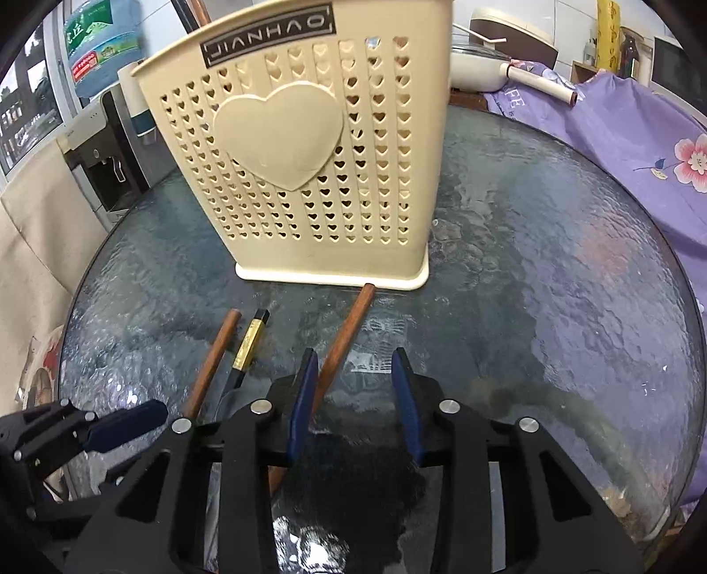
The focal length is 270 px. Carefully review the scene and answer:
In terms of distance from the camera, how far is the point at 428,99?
0.253 ft

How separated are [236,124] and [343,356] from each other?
125 mm

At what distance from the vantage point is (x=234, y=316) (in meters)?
0.159

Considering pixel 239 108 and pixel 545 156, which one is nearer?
pixel 239 108

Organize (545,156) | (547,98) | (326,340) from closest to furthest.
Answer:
(326,340) < (545,156) < (547,98)

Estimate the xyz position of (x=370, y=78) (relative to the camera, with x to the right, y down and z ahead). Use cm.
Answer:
(0.6, -7.2, 7.4)

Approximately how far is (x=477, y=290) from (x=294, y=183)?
12.5 centimetres

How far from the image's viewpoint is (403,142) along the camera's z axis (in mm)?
93

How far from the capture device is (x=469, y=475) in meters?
0.048

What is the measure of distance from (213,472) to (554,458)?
14.9 cm

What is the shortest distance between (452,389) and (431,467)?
42mm

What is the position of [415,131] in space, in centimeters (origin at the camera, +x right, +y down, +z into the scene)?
(2.3, -5.8, 8.9)

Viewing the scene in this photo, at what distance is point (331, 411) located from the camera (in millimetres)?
125

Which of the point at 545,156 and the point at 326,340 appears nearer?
the point at 326,340

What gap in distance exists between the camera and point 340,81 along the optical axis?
76 millimetres

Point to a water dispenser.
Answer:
(101,132)

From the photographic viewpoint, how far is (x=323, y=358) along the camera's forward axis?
14.4 centimetres

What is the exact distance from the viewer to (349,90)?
0.078 metres
